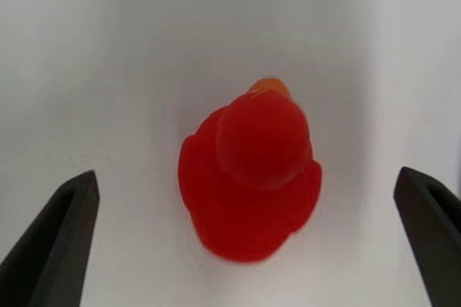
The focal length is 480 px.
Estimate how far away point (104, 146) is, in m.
0.167
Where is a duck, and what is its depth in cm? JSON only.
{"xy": [251, 172], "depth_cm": 13.0}
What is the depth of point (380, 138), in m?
0.170
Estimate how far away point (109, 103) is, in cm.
16.7
